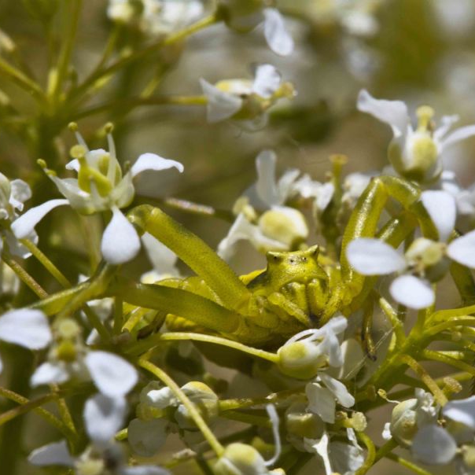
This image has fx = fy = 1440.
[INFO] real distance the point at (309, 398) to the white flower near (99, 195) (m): 0.01
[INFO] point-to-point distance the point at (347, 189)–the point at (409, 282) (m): 0.01
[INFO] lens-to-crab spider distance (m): 0.05
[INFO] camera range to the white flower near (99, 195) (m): 0.05
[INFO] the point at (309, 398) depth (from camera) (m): 0.05
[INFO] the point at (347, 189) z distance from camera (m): 0.05
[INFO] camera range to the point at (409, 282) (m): 0.04
